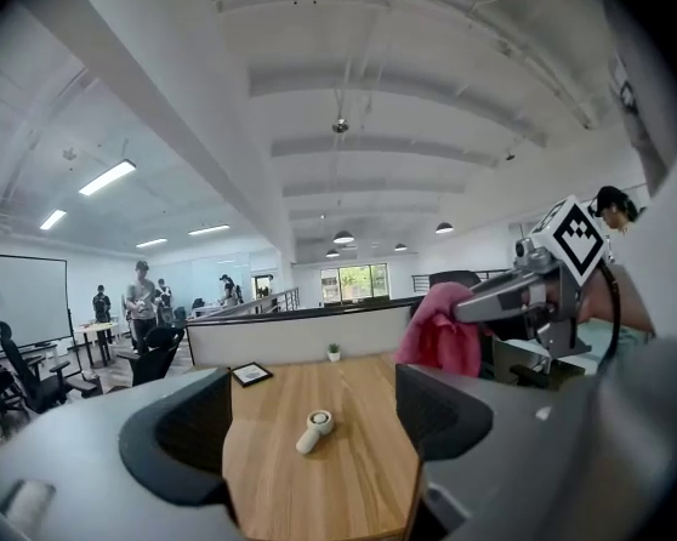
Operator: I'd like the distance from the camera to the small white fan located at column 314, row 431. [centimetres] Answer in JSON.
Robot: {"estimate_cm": 37}
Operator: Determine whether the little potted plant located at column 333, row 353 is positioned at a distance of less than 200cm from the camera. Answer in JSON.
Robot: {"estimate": true}
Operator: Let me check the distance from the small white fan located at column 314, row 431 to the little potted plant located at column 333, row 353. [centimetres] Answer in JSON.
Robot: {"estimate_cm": 52}
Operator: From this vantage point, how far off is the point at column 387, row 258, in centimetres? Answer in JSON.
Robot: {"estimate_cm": 656}
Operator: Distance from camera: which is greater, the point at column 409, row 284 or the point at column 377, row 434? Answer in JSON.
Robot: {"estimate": "point at column 409, row 284"}
